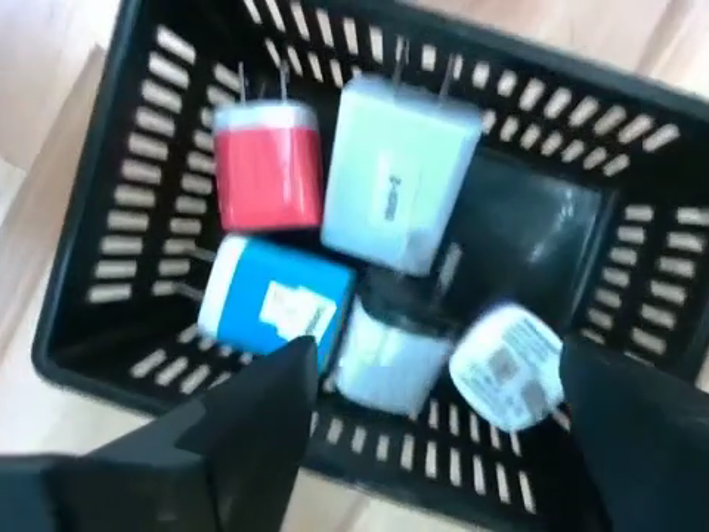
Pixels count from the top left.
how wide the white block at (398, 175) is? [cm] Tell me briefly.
The white block at (398, 175) has a width of 3 cm.
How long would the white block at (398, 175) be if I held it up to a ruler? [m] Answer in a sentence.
Judging from the image, the white block at (398, 175) is about 0.05 m long.
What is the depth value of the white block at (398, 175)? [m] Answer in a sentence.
The distance between the lens and the white block at (398, 175) is 0.13 m.
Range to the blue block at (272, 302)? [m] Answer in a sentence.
The camera is separated from the blue block at (272, 302) by 0.13 m.
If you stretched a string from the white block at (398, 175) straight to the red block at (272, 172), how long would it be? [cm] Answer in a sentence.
Measured in 3D, the distance from the white block at (398, 175) to the red block at (272, 172) is 3 cm.
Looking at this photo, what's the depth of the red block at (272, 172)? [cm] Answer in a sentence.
Along the camera's viewing axis, the red block at (272, 172) is 13 cm out.
